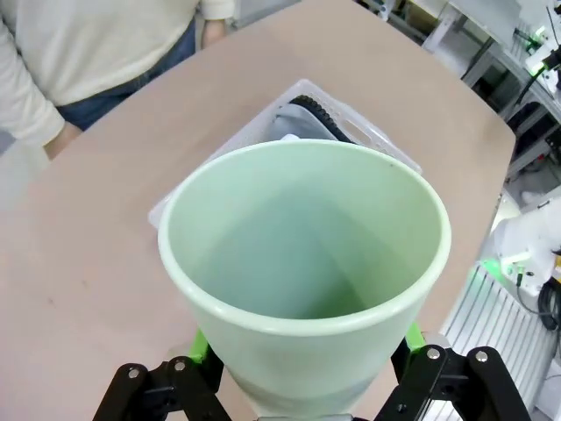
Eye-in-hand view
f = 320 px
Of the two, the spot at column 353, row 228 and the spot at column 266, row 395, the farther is the spot at column 353, row 228.
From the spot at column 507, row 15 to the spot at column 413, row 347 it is 2.259 m.
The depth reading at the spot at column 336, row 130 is 0.375 m.
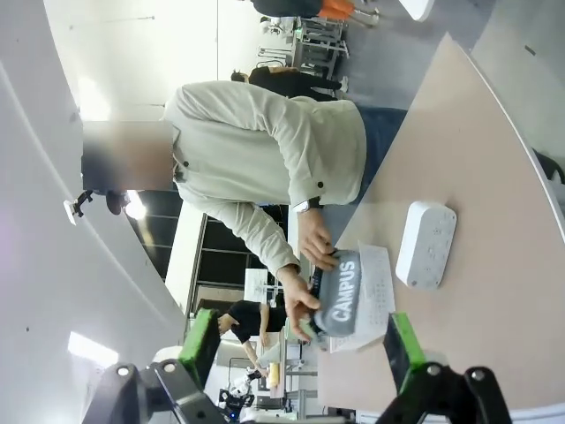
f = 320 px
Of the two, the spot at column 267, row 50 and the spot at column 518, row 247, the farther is the spot at column 267, row 50.
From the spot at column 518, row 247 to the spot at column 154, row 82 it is 4.872 m.
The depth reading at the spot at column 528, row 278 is 0.324 m.
